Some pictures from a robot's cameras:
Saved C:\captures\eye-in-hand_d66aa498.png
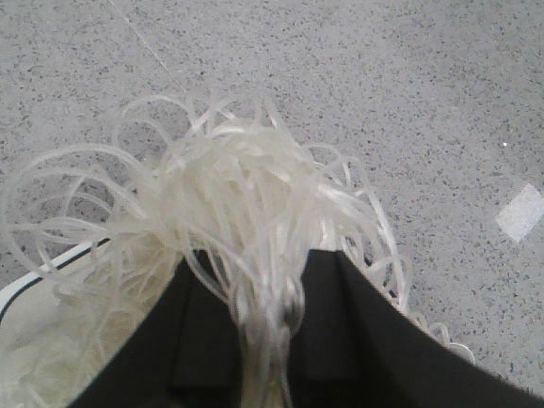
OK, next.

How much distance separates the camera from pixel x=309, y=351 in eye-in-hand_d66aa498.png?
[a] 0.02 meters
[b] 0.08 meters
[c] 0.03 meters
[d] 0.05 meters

b

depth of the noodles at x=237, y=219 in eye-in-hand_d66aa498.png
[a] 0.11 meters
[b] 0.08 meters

a

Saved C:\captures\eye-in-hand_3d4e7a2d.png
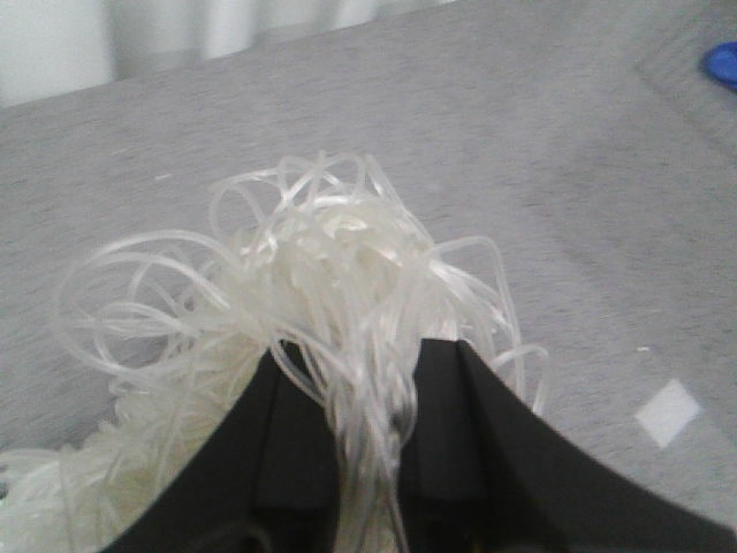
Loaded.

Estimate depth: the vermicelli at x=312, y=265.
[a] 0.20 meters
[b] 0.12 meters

b

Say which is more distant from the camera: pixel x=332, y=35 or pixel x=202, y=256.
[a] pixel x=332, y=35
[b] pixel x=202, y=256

a

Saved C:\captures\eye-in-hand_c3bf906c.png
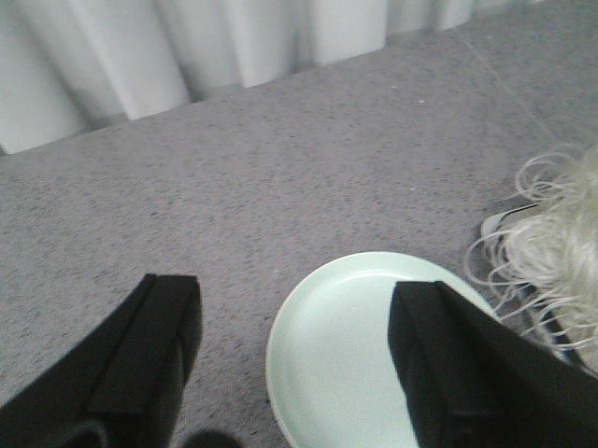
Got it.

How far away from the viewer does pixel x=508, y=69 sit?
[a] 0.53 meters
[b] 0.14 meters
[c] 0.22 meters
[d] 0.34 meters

a

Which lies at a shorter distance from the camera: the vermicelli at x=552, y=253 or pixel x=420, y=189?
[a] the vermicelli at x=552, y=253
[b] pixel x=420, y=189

a

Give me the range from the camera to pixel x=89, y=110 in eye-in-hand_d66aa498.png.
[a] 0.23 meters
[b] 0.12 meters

a

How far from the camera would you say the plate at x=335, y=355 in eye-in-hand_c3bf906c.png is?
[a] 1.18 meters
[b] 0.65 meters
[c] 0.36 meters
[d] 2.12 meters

c

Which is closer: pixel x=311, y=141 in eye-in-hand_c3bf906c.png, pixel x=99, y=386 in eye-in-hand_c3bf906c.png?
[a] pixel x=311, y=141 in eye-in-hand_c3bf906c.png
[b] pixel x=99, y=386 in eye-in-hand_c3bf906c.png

b

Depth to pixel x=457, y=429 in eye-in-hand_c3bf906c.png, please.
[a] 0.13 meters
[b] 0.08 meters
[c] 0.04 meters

b

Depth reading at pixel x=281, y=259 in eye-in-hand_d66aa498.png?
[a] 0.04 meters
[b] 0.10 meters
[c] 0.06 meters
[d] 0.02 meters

b

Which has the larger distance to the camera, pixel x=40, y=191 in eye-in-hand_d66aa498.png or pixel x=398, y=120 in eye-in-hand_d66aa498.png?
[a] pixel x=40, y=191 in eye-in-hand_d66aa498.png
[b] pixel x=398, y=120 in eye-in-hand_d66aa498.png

b

